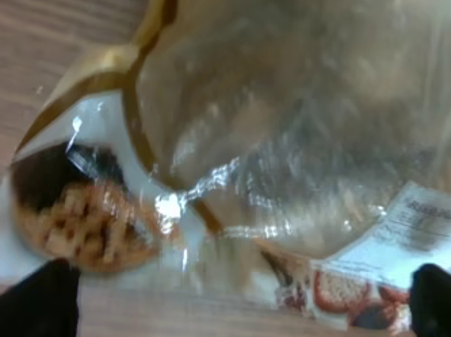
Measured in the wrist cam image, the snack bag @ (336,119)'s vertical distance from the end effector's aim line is 2.3 cm up.
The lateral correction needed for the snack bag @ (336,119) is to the right.
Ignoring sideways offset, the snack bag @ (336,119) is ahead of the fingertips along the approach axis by 3.7 cm.
